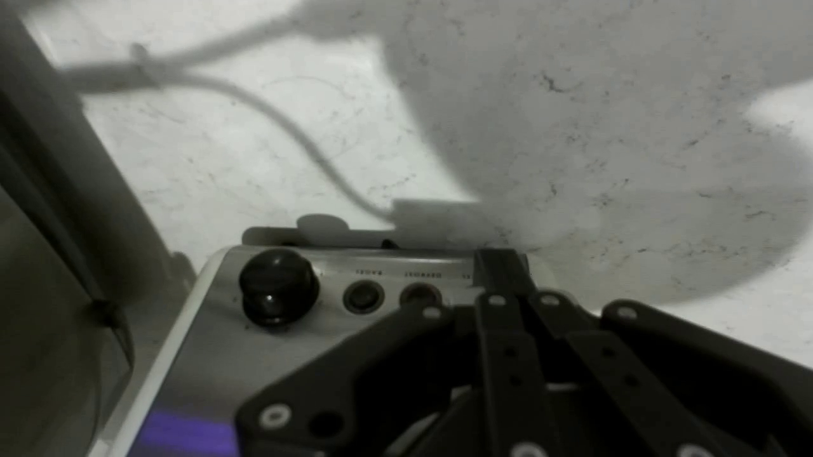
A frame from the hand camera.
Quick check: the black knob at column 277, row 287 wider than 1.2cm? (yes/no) Yes
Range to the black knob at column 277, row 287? About 17.0cm from the camera.
